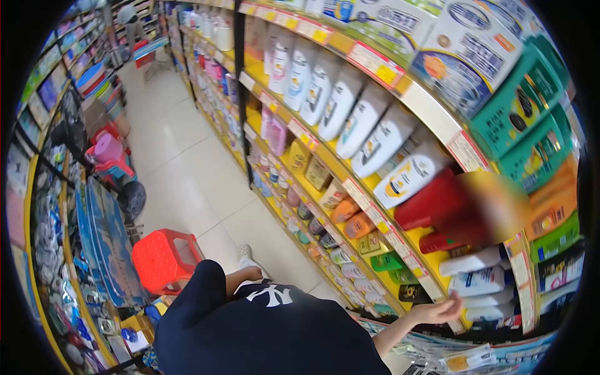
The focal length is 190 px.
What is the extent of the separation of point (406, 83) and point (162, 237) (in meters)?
1.131

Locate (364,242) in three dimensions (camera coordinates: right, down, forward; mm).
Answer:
(224, 168, 602)

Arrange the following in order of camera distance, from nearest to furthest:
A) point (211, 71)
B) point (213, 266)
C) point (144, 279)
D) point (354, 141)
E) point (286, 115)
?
point (213, 266) → point (354, 141) → point (286, 115) → point (144, 279) → point (211, 71)

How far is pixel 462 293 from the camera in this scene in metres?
0.273

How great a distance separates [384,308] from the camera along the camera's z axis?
2.371 feet

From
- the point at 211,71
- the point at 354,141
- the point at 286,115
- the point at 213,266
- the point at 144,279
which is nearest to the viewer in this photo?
the point at 213,266

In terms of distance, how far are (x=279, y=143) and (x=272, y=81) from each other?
0.237 m

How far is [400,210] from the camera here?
1.323 ft

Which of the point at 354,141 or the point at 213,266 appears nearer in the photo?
the point at 213,266

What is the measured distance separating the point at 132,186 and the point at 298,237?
1.522 metres

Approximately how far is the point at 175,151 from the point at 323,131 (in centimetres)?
169.9

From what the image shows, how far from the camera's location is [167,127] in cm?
170.7

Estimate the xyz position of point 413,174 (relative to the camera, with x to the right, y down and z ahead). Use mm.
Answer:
(211, -33, 304)

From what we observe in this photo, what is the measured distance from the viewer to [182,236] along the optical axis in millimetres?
1056

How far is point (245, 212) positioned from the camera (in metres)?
1.398

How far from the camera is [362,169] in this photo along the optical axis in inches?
16.20

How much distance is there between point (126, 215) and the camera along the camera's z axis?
1.124 meters

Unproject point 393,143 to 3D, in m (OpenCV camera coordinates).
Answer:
(0.176, -0.089, 0.312)

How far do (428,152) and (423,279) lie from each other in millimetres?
335

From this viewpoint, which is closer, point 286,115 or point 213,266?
point 213,266

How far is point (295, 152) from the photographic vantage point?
2.055 ft

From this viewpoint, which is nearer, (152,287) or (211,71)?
(152,287)

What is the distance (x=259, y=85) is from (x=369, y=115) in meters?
0.391
